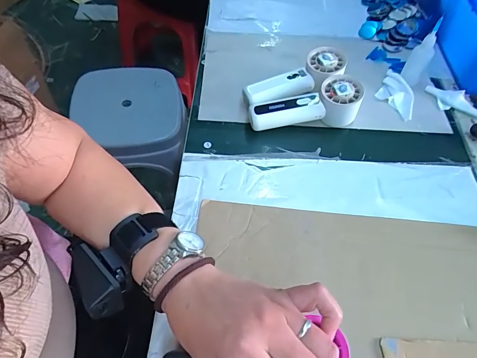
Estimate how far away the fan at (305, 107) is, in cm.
47.3
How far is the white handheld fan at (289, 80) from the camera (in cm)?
49.7
